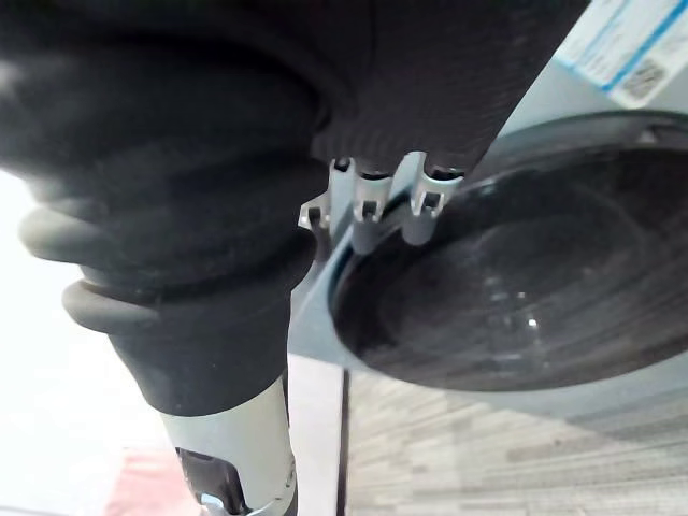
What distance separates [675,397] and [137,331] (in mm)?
767

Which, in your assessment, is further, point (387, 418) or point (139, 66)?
point (387, 418)

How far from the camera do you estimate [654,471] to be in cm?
51.3

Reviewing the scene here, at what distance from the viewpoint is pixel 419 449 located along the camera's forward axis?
1.001 metres

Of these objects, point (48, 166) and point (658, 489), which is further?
point (658, 489)

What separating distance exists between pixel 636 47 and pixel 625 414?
644 millimetres

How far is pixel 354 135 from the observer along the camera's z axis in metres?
0.082

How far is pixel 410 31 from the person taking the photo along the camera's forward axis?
0.055 meters

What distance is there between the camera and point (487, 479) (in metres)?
0.782

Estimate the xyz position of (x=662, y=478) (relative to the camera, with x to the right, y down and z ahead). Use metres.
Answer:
(0.522, 0.332, 0.500)

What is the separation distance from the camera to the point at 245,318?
6.7 cm

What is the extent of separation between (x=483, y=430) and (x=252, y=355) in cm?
93.5

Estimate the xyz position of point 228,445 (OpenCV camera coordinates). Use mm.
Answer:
(-28, 45, 84)

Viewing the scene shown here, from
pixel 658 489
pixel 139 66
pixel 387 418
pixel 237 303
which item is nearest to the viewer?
pixel 139 66

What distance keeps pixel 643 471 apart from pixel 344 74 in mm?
784

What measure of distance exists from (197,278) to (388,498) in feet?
4.165

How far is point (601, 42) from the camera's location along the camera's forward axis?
189 millimetres

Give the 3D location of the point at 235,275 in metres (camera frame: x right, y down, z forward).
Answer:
(-0.019, 0.001, 0.062)

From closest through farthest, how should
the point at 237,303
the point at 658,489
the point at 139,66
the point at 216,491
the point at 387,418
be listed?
the point at 139,66
the point at 237,303
the point at 216,491
the point at 658,489
the point at 387,418

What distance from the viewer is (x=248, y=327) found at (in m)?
0.070

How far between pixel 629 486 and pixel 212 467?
76.4 cm

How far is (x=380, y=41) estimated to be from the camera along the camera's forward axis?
5.6cm

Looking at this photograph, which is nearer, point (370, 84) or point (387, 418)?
point (370, 84)
